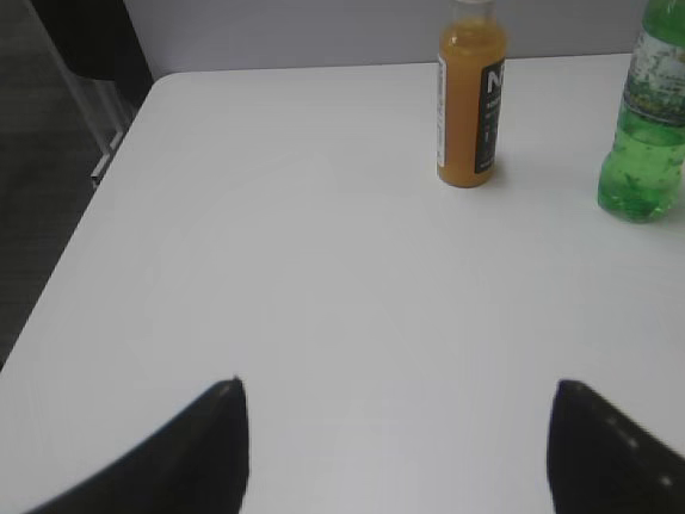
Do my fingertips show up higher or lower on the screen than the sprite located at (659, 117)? In the picture, the fingertips appear lower than the sprite located at (659, 117).
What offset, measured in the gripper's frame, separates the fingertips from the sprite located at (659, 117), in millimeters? In the end effector's own frame, reaching the sprite located at (659, 117) takes a move of 175 mm right, 30 mm up and 297 mm forward.
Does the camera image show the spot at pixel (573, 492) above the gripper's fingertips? No.
